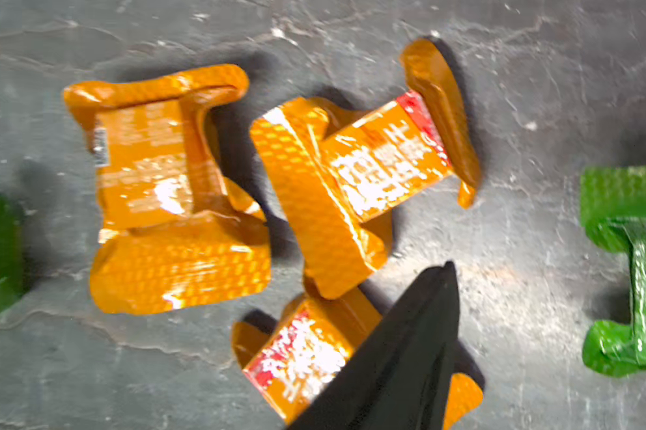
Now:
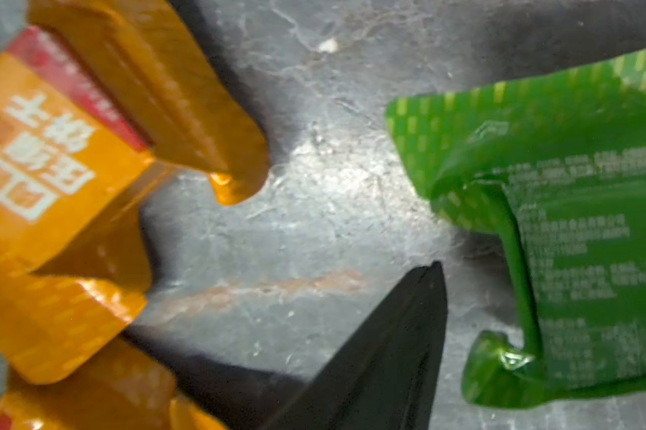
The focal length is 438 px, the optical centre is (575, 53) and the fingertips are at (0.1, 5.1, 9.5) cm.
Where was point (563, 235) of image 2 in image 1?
out of view
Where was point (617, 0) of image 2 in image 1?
out of view
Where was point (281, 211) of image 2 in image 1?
[478, 220]
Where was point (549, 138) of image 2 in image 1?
out of view
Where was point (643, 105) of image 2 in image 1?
out of view
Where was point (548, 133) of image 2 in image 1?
out of view
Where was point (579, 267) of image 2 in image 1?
out of view
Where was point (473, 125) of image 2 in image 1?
[615, 188]
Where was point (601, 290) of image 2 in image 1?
out of view
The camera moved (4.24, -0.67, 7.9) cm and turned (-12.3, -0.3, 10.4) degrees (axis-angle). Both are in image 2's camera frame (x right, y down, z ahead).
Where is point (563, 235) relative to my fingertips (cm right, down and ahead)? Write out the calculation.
Match in image 1: out of view, so can't triangulate
Estimated depth: about 8.8 cm
Right of the camera: about -0.2 cm
Down from the camera: about 3.4 cm
From the fingertips = (right, down, depth) - fingertips = (-0.2, 3.4, 8.8) - (0.1, 5.1, 9.5) = (-0.3, -1.7, -0.7) cm
Between the fingers? maybe
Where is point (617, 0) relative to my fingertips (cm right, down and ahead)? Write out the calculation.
Match in image 1: out of view, so can't triangulate
Estimated depth: about 10.1 cm
Right of the camera = (x - centre x) * depth / focal length = (617 - 575) * 10.1 / 438 = 1.0 cm
Down from the camera = (y - centre y) * depth / focal length = (0 - 53) * 10.1 / 438 = -1.2 cm
From the fingertips = (right, down, depth) - fingertips = (1.0, -1.2, 10.1) - (0.1, 5.1, 9.5) = (0.9, -6.3, 0.6) cm
Between the fingers? no
